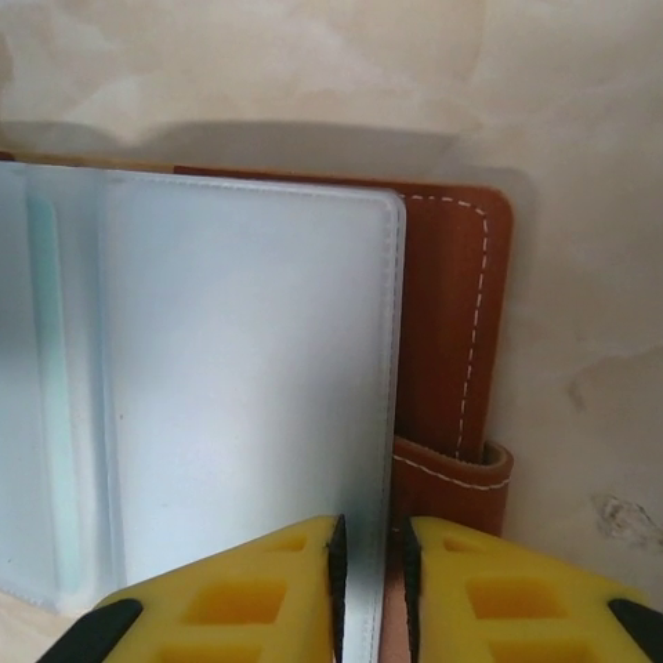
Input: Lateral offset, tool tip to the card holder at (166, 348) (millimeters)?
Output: left 36
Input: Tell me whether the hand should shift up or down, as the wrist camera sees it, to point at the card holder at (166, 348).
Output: up
